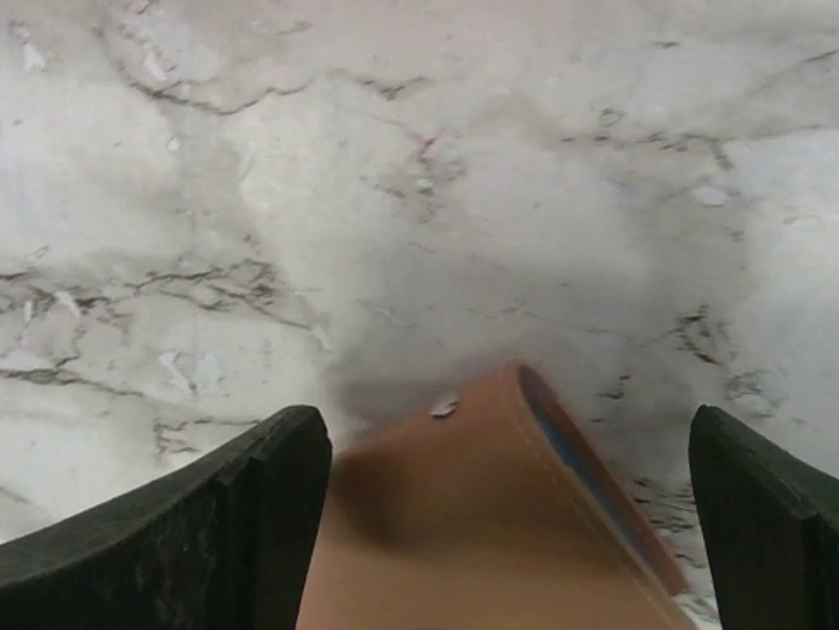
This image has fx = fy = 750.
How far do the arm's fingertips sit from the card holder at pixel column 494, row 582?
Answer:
Approximately 3.3 centimeters.
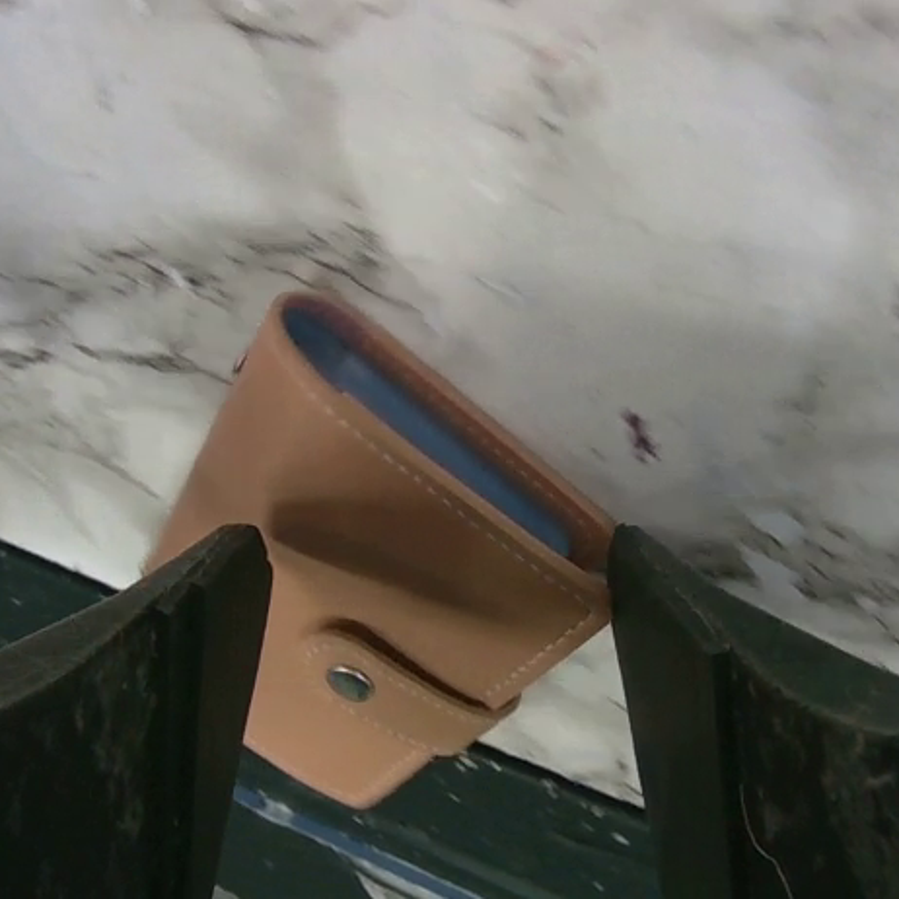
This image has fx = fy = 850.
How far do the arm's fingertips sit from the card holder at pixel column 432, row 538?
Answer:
Approximately 0.9 centimeters.
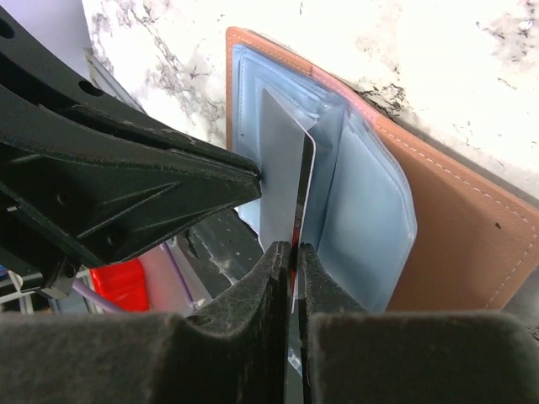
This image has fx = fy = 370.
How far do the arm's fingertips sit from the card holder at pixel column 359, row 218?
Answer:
Approximately 3.2 centimeters.
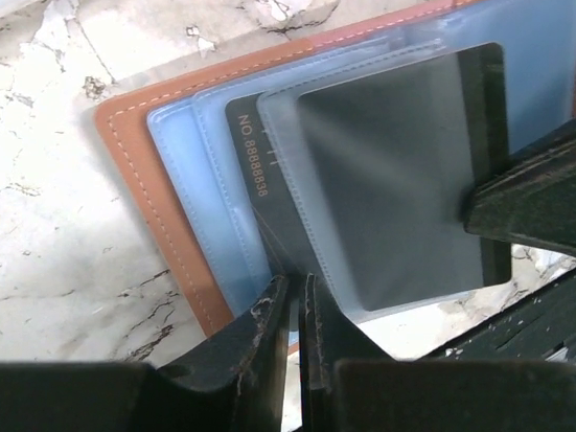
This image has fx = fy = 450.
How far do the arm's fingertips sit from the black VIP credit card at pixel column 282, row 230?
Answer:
Approximately 2.1 centimeters.
